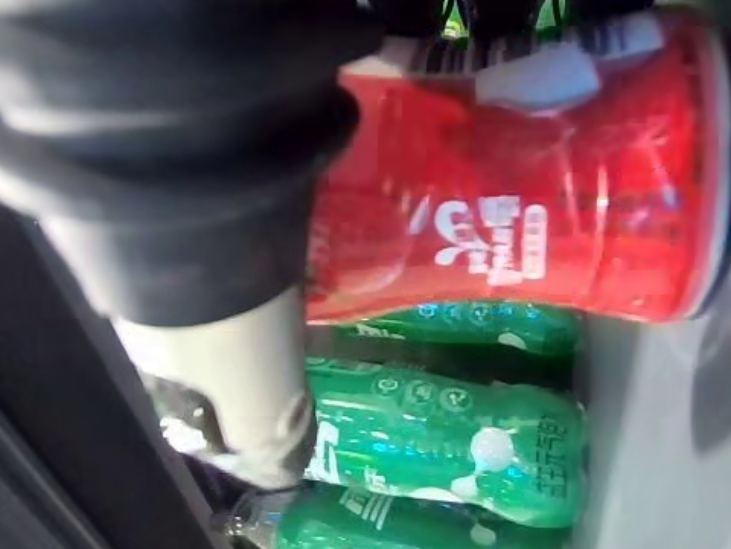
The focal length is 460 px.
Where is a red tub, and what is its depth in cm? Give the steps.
Pixel: (550, 199)
Edge pixels: (518, 40), (520, 301)
Size in the image = √((520 - 518)² + (301 - 40)²) = 261 px
Actual size ≈ 4.8 cm
Distance = focal length · actual size / size in the image = 460 · 4.8 / 261 = 8.5 cm
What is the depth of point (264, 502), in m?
0.275
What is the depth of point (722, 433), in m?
0.084
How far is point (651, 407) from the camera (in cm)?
12.5
